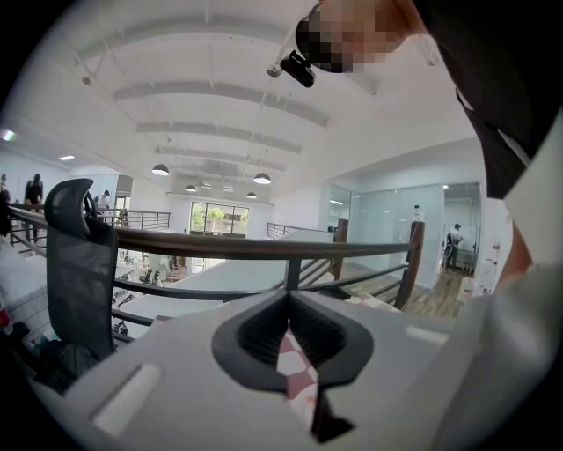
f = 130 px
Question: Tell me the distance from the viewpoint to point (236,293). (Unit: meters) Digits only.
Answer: 0.48

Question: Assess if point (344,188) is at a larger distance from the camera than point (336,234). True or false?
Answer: True

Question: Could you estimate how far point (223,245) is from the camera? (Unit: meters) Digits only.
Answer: 0.43

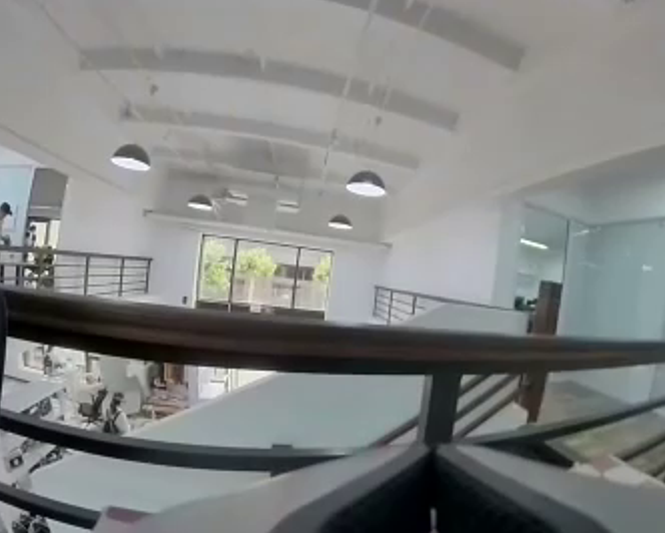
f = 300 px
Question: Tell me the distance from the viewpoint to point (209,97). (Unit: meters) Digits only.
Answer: 4.49

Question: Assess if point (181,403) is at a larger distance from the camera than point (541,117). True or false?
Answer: True

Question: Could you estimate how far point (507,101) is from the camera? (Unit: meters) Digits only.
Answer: 2.91

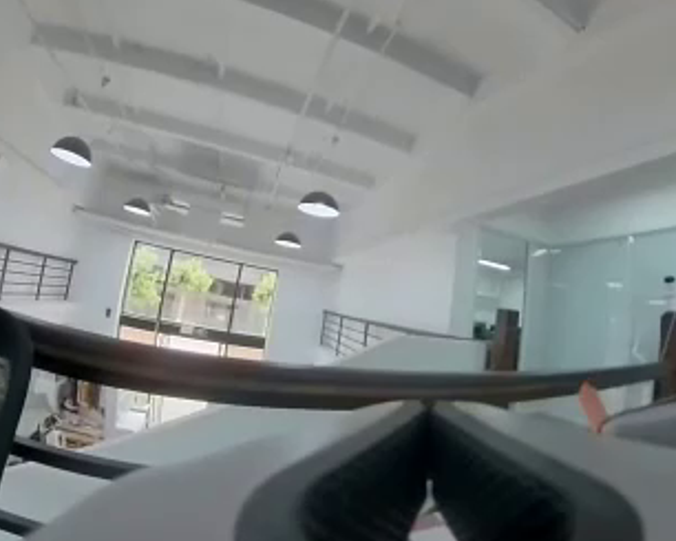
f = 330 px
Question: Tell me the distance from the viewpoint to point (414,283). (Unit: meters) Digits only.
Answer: 4.36

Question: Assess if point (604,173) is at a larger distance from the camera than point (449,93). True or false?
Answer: False

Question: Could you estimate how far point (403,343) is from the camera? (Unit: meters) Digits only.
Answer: 2.28

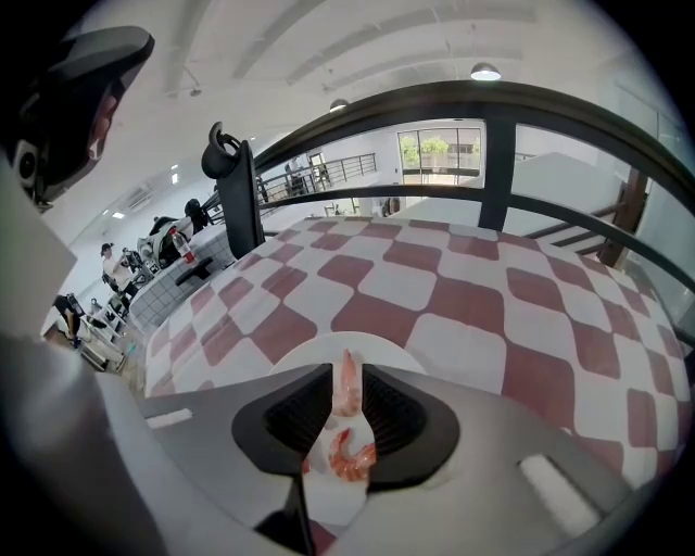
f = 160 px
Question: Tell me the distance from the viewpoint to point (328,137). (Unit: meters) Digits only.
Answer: 0.36

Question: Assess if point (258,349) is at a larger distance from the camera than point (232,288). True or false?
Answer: False

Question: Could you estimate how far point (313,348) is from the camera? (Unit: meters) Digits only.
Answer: 0.15

